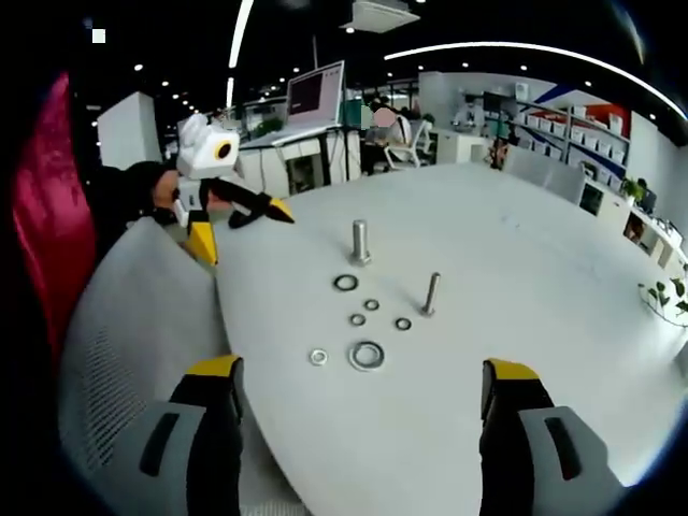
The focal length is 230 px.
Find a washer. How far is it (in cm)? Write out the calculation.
Position in the image: (371, 348)
Opposite edges: (348, 356), (384, 356)
Apparent size = 384 - 348 = 36 px
Actual size ≈ 3.6 cm
Distance = focal length * actual size / apparent size = 230 * 3.6 / 36 = 23.0 cm
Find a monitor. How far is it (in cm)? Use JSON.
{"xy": [314, 91], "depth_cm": 67.3}
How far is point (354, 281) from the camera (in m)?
0.311
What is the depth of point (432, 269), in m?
0.322
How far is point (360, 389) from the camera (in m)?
0.188
